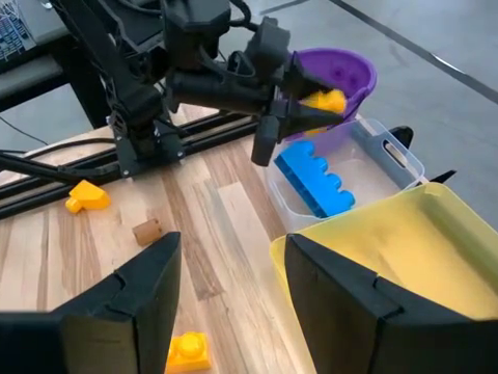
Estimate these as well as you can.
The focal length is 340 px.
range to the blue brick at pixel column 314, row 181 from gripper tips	430 millimeters
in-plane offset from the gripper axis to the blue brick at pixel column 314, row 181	158 millimeters to the right, then 113 millimeters down
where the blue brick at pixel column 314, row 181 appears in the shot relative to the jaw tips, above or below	above
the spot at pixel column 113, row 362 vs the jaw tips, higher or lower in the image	lower
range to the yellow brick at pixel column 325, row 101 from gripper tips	355 millimeters
